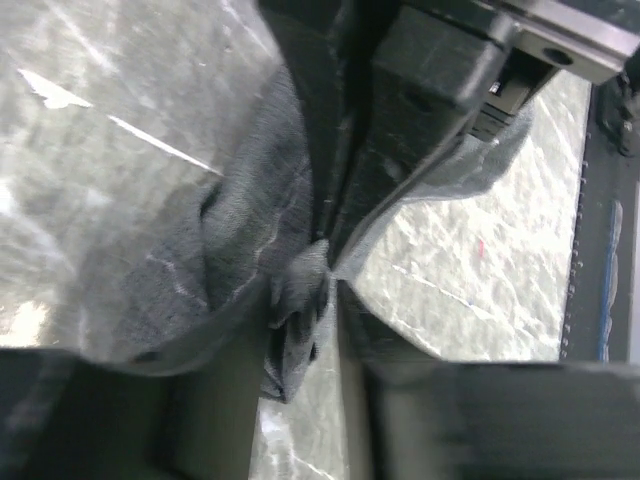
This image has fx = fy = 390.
What's the distance from my viewpoint to point x=21, y=113? Answer in a sentence.
=> The depth of point x=21, y=113 is 16.4 centimetres.
What's the distance from my viewpoint to point x=31, y=196? Answer in a sentence.
=> The depth of point x=31, y=196 is 16.3 centimetres.
What's the distance from my viewpoint to point x=350, y=102? Answer in a sentence.
=> The depth of point x=350, y=102 is 10.2 centimetres.
What's the distance from my viewpoint to point x=533, y=373? Answer in a sentence.
=> The depth of point x=533, y=373 is 3.3 centimetres.
What's the distance from my viewpoint to point x=460, y=82? Answer in a sentence.
=> The depth of point x=460, y=82 is 6.9 centimetres.
What's the distance from my viewpoint to point x=352, y=139? Answer in a sentence.
=> The depth of point x=352, y=139 is 11.7 centimetres.
If you stretched a string from point x=44, y=264 straight to point x=31, y=196, how long would it be? Answer in a sentence.
=> A string stretched from point x=44, y=264 to point x=31, y=196 would measure 2.9 centimetres.
